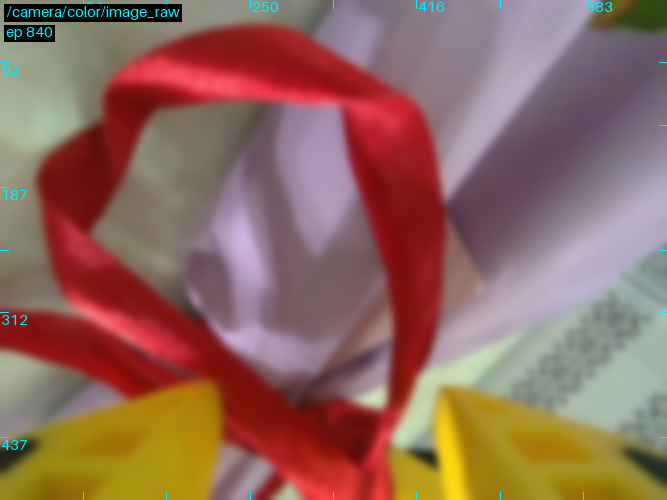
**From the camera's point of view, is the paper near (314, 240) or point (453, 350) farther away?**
Point (453, 350) is more distant.

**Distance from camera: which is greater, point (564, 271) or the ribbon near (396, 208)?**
point (564, 271)

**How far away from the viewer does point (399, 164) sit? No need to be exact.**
I'd estimate 77 millimetres.

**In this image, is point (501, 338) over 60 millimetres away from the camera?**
Yes.

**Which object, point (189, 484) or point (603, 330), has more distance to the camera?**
Farther: point (603, 330)

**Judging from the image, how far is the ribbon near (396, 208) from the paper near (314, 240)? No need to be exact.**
My estimate is 25 millimetres.

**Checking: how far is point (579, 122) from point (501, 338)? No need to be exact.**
About 63 millimetres, straight-line.

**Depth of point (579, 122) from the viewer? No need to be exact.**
The camera is 103 millimetres from point (579, 122).

